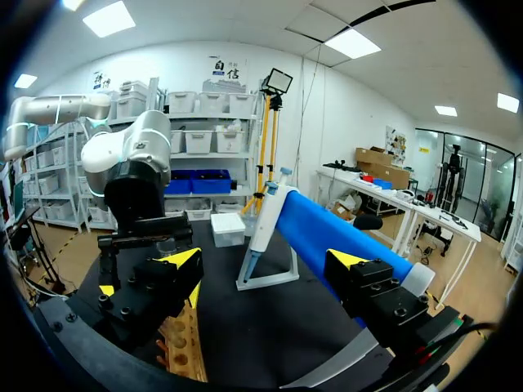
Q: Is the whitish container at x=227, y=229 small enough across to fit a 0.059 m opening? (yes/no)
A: No.
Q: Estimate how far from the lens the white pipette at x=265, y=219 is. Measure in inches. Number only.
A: 10.4
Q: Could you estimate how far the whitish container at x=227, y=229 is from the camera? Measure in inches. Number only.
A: 20.9
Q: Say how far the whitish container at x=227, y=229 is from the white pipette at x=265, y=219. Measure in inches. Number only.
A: 12.0
